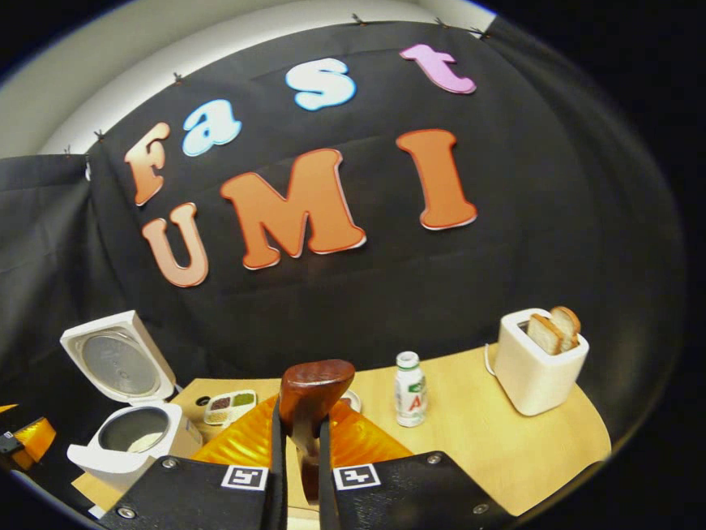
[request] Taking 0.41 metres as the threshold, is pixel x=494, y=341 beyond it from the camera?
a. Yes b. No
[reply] a.
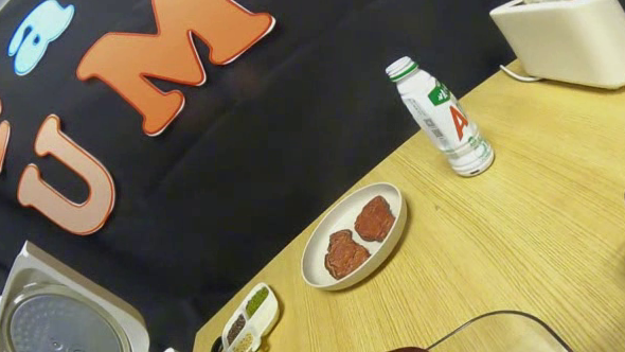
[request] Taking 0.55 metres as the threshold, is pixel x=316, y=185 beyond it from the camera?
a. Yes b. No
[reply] a.
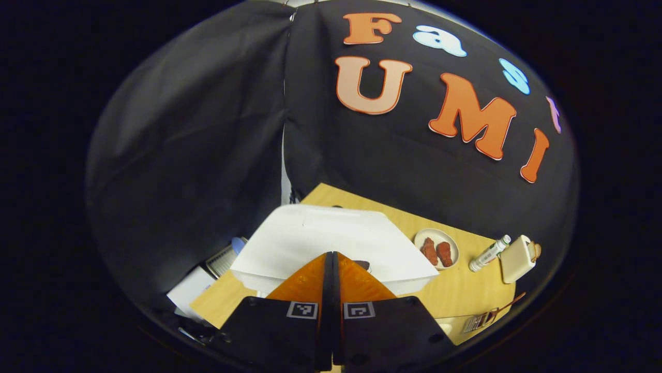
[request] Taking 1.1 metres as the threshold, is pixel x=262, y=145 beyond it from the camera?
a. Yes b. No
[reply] b.
